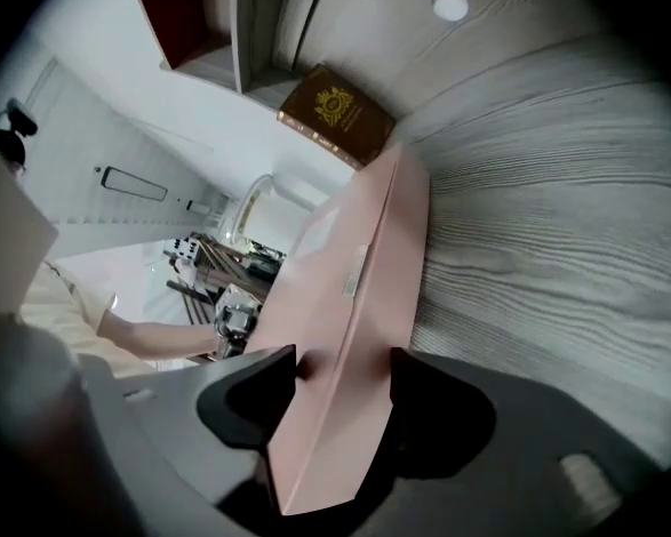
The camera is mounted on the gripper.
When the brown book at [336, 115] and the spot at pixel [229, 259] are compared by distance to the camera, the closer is the brown book at [336, 115].
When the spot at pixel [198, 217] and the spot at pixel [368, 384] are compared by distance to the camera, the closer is the spot at pixel [368, 384].
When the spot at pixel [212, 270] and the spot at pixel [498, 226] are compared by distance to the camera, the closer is the spot at pixel [498, 226].
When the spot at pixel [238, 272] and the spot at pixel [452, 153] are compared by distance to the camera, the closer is the spot at pixel [452, 153].
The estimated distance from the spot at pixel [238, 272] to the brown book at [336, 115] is 296.6 cm.
